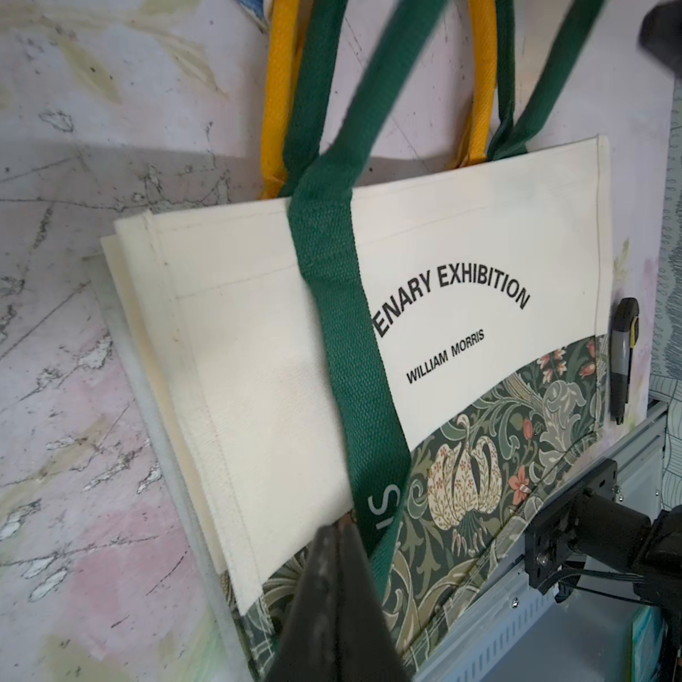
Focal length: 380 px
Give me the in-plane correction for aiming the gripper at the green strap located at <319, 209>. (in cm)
1 cm left, 6 cm up
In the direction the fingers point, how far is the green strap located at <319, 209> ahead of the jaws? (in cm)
12 cm
